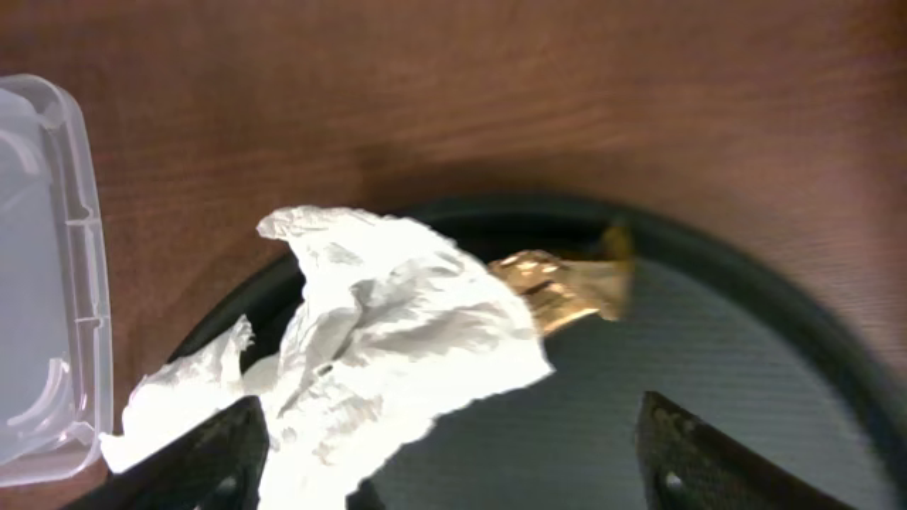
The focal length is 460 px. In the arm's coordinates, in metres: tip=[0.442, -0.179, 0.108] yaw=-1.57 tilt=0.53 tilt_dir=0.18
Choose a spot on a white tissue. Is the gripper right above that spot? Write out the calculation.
White tissue: at (411, 340)
Spot straight below the gripper: (473, 359)
Offset right in the picture: about -0.023 m
Offset up in the picture: about 0.006 m
Picture right, in the arm's axes = (cos(yaw), sin(yaw)) = (cos(-1.57), sin(-1.57)) = (0.001, -1.000)
Picture up, in the arm's axes = (-sin(yaw), cos(yaw)) = (1.000, 0.001)
Move = offset right * picture right + offset up * picture up = -0.023 * (0.001, -1.000) + 0.006 * (1.000, 0.001) = (0.006, 0.023) m
New position = tip + move = (0.442, -0.179) + (0.006, 0.023) = (0.448, -0.156) m
Distance to move = sqrt(0.006^2 + 0.023^2) = 0.024 m
Lined up (within 0.02 m)? 0.024 >= 0.02, so no
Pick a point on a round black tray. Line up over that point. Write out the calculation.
Round black tray: at (726, 340)
Spot straight below the gripper: (473, 359)
Offset right in the picture: about 0.106 m
Offset up in the picture: about 0.005 m
Picture right, in the arm's axes = (cos(yaw), sin(yaw)) = (cos(-1.57), sin(-1.57)) = (0.001, -1.000)
Picture up, in the arm's axes = (-sin(yaw), cos(yaw)) = (1.000, 0.001)
Move = offset right * picture right + offset up * picture up = 0.106 * (0.001, -1.000) + 0.005 * (1.000, 0.001) = (0.005, -0.106) m
New position = tip + move = (0.442, -0.179) + (0.005, -0.106) = (0.447, -0.285) m
Distance to move = sqrt(0.005^2 + (-0.106)^2) = 0.106 m
Lined up already (within 0.02 m)? 0.106 >= 0.02, so no
